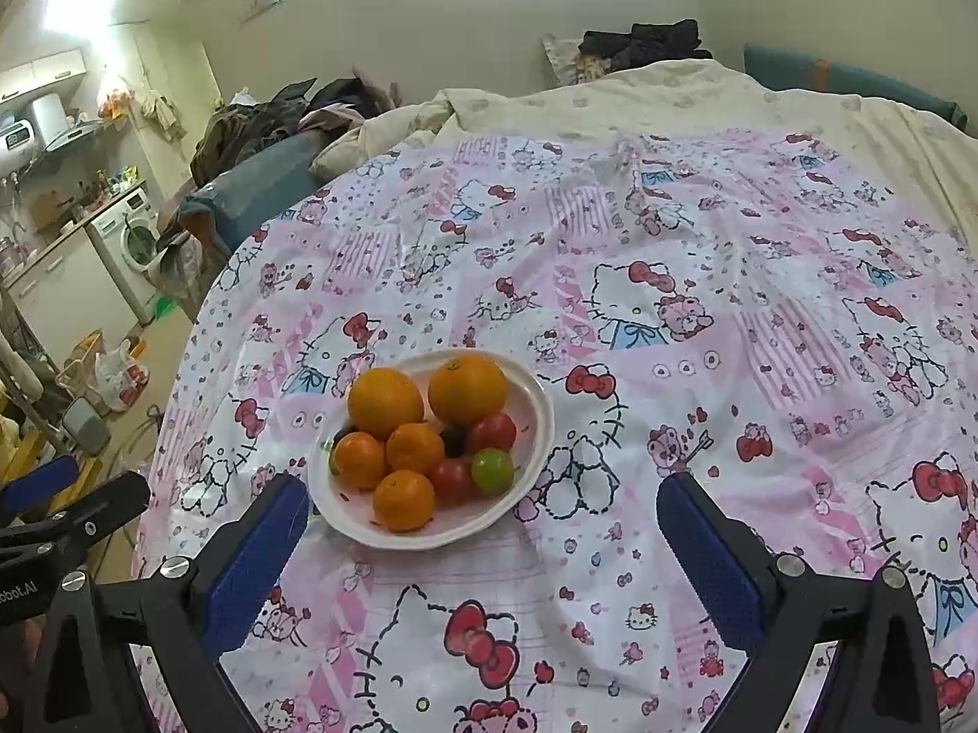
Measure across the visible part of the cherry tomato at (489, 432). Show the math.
Physical span ~ 3.5 cm
Endpoints: (468, 434), (516, 431)
Span in the image = sqrt((516 - 468)**2 + (434 - 431)**2) = 48 px
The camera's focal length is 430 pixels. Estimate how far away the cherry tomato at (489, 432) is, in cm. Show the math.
Depth = focal length * physical span / span in the image = 430 * 3.5 / 48 = 31.4 cm
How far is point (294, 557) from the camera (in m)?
0.273
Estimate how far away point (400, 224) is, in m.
0.631
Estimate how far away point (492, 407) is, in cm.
32.4
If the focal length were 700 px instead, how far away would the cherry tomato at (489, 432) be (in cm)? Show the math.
Depth = focal length * physical span / span in the image = 700 * 3.5 / 48 = 51.0 cm
